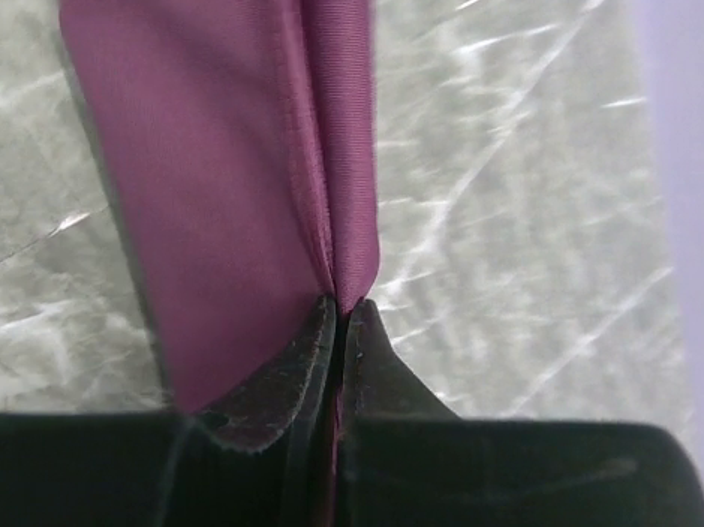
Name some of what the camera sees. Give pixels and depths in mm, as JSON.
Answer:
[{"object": "napkin", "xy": [217, 107], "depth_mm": 134}]

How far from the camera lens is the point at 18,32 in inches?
5.86

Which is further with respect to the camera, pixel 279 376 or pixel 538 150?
pixel 538 150

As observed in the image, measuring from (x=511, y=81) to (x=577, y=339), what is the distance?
0.175 metres

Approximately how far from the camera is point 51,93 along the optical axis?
15.6cm

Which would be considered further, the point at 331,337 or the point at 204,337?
the point at 204,337

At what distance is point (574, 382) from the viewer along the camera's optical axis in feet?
1.254

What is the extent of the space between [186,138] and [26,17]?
0.056 metres

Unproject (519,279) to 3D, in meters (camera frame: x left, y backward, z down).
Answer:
(-0.092, -0.325, 0.009)

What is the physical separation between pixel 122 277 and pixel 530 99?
240 mm

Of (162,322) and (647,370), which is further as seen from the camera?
(647,370)

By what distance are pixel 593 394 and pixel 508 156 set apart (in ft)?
0.636

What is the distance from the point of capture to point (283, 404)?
83 mm

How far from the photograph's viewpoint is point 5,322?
0.154 m

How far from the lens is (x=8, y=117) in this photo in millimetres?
149

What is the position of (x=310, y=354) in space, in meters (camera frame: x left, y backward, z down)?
(0.007, -0.105, 0.016)

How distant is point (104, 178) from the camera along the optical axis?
16.7cm

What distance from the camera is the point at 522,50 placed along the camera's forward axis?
30.9cm
